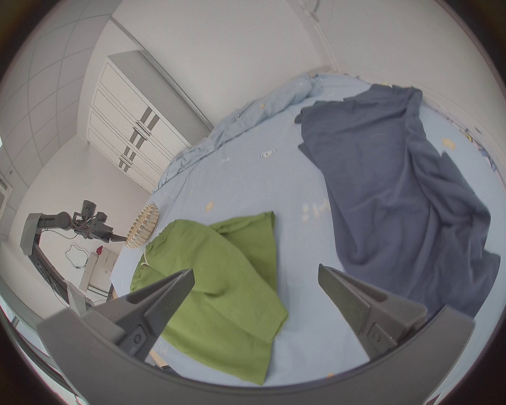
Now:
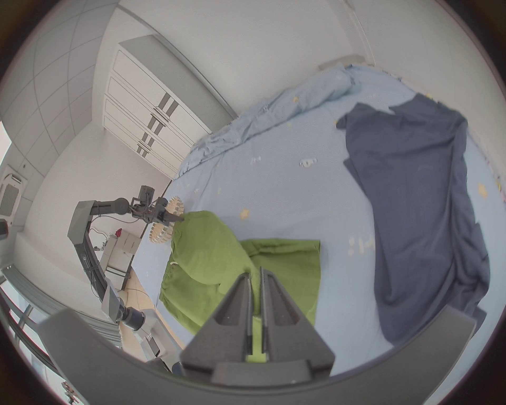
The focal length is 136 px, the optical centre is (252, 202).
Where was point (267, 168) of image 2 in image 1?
[233, 165]
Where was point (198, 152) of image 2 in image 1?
[176, 163]
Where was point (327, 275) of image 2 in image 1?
[283, 245]
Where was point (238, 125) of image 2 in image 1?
[212, 135]
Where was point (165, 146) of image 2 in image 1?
[146, 160]
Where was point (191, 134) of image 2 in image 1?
[171, 147]
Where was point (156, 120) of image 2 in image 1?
[137, 134]
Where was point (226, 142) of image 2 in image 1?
[201, 151]
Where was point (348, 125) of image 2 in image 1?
[303, 117]
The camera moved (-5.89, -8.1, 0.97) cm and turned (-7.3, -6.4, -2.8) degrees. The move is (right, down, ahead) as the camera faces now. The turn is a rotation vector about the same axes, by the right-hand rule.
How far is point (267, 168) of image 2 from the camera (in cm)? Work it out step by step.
Match in image 1: (233, 165)
Lens distortion: small
Corrected for the turn = (233, 165) rotated by (7.3, 6.4, 2.8) degrees = (250, 145)
Shift in y = 145 - 168 = -23 px
Pixels from centre = 145 - 202 = -57 px
Depth = (focal length * move down - pixels from centre * move ahead) / shift = (136 * (-8.1) - (-57) * 0.97) / (-23) = (-1101.6 - (-55.29)) / (-23) = -1046.31 / (-23) = 45.5 cm
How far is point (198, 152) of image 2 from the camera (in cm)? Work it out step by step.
Match in image 1: (176, 163)
Lens distortion: too large to triangulate
Estimated depth ≈ 98.8 cm
